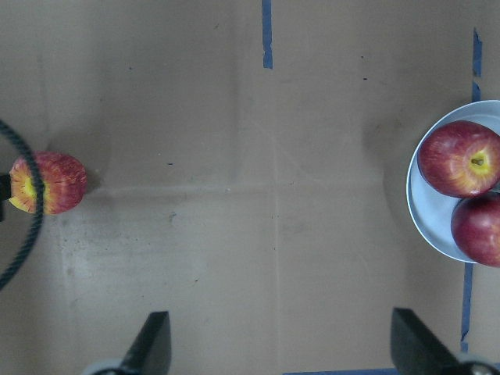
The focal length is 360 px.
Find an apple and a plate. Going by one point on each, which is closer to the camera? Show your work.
Apple: pixel (458, 156), depth ~ 34.9 cm
Plate: pixel (431, 208), depth ~ 42.0 cm
Depths: 34.9 < 42.0
Answer: apple
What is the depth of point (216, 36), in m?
0.39
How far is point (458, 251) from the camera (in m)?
0.42
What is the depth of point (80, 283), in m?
0.43
